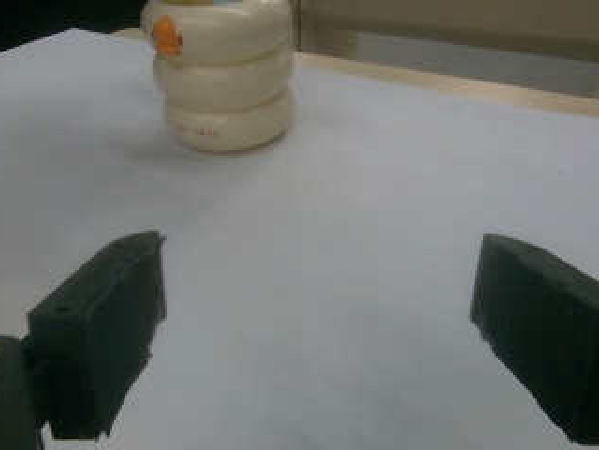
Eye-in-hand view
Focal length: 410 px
Give me the range from the camera to the point at [96, 98]. Use cm. Just the number.
Answer: 38.5
Determine whether the point at [349, 134] or the point at [208, 89] is closer to the camera.
Answer: point at [208, 89]
What is the depth value of the point at [549, 122]? Use cm. Just the number.
Answer: 33.2
The point at [6, 120] nearer to the lens than the point at [233, 87]? Reply YES or NO.
Answer: NO
distance from camera to the point at [455, 21]? Use cm. Just the number.
Answer: 152.8
